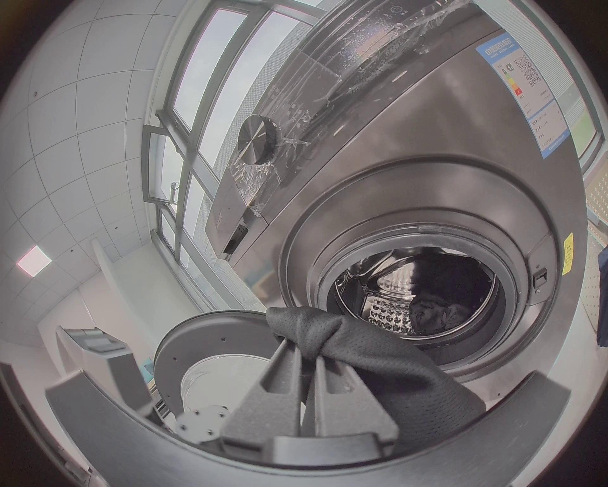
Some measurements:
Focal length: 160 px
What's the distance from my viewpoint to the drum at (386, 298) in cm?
It's 54.3 centimeters away.
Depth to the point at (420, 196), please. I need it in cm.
Maybe 13.3 centimeters.
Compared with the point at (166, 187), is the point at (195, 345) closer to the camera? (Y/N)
Y.
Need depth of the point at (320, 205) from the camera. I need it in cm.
It's 18.9 centimeters away.
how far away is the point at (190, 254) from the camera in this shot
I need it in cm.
237.1 centimeters, roughly.
